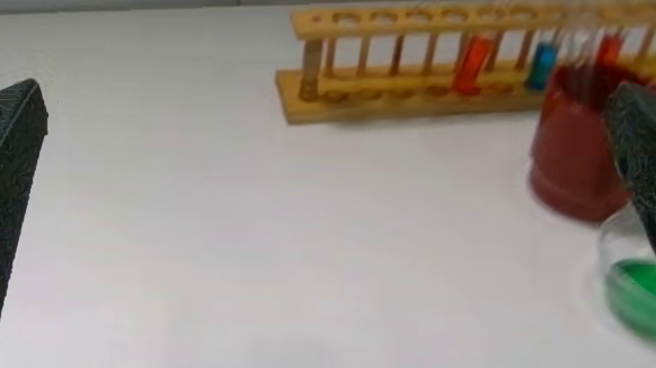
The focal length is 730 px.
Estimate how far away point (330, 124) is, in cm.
58.2
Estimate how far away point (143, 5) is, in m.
0.765
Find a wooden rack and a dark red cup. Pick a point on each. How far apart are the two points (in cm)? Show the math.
Wooden rack: pixel (396, 86), depth ≈ 61.5 cm
Dark red cup: pixel (576, 184), depth ≈ 49.2 cm
Difference in the image plane ≈ 12.4 cm
Depth difference = 61.5 − 49.2 = 12.3 cm
Distance = √(difference in the image plane² + depth difference²) = √(12.4² + 12.3²) = 17.5 cm
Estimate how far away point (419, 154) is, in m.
0.556
